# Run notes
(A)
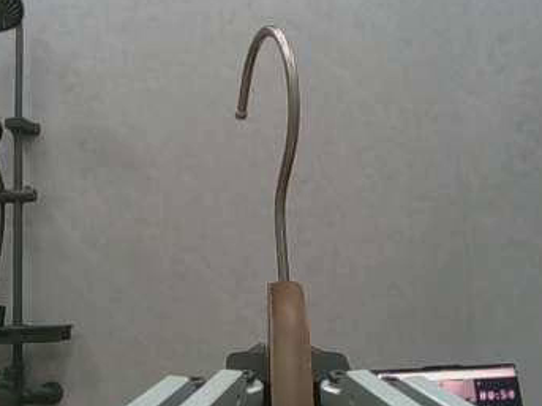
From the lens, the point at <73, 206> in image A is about 1.68 meters away.
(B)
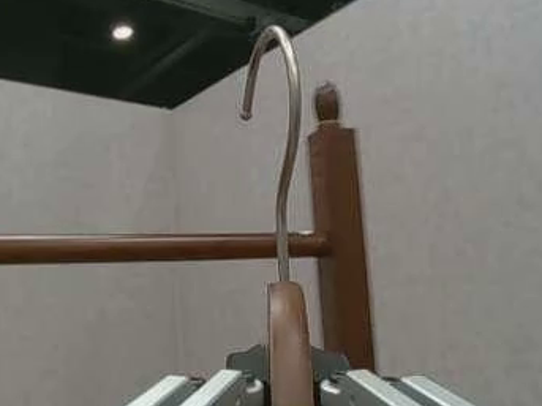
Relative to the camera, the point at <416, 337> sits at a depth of 1.49 meters.
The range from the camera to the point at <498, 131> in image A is 1.68 meters.
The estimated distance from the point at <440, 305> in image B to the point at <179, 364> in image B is 1.19 meters.
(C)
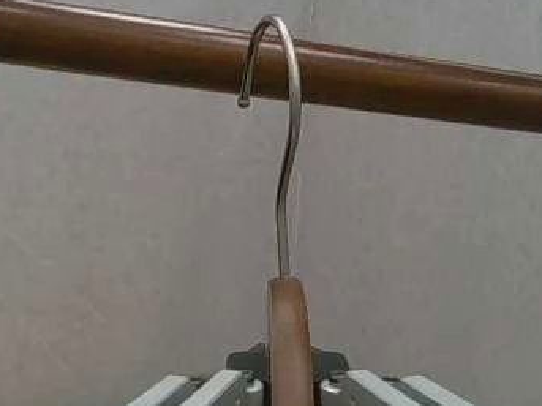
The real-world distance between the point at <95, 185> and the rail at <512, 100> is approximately 1.24 meters.
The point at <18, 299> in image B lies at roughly 2.06 meters from the camera.
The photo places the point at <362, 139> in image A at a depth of 1.69 meters.
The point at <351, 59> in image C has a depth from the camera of 0.24 meters.
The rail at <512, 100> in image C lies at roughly 0.26 meters from the camera.
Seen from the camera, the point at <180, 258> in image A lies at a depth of 1.66 meters.
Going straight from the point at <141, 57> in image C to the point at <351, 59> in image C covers 0.08 meters.
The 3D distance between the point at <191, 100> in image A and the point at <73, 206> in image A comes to 0.44 meters.
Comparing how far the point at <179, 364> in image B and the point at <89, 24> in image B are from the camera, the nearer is the point at <179, 364> in image B.
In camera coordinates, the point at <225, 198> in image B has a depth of 2.20 meters.
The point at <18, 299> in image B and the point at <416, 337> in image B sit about 1.33 meters from each other.
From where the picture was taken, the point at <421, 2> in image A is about 1.73 meters away.
